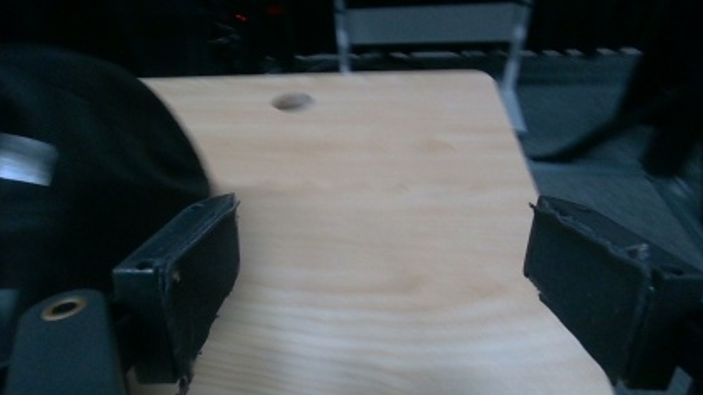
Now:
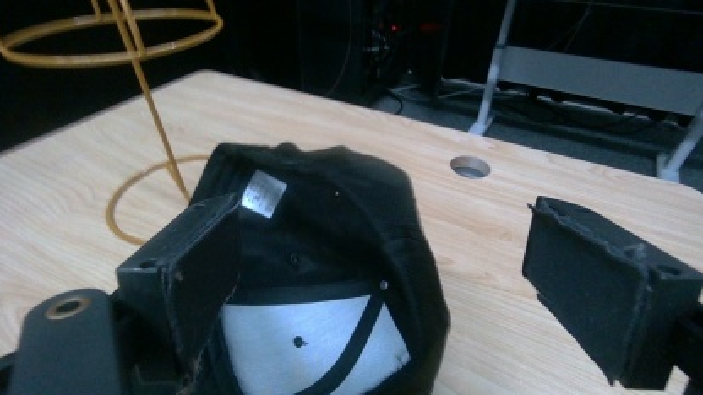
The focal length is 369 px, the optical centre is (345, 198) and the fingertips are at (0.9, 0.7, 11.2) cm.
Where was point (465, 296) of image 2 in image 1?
[290, 207]
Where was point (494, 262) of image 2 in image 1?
[314, 172]
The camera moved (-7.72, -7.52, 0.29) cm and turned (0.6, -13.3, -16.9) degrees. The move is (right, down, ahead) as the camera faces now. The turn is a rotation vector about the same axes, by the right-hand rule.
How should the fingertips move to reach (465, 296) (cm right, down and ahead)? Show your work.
In image 1: (290, 207)
Lens distortion: small
Corrected for the turn = (290, 207) rotated by (-0.6, 13.3, 16.9) degrees = (374, 207)
Parallax in x = 374 − 465 = -91 px
Pixels from centre = 374 − 345 = 29 px
Depth = (focal length × move right − pixels from centre × move ahead) ÷ parallax = (369 × (-7.72) − 29 × 0.29) ÷ (-91) = (-2848.68 − 8.41) ÷ (-91) = -2857.09 ÷ (-91) = 31.4 cm
Right of the camera = (x − centre x) × depth ÷ focal length = (465 − 345) × 31.4 ÷ 369 = 10.2 cm
Down from the camera = (y − centre y) × depth ÷ focal length = (296 − 198) × 31.4 ÷ 369 = 8.3 cm
Offset = (right, down, depth) − fingertips = (10.2, 8.3, 31.4) − (0.9, 0.7, 11.2) = (9.3, 7.6, 20.2) cm
Between the fingers? no
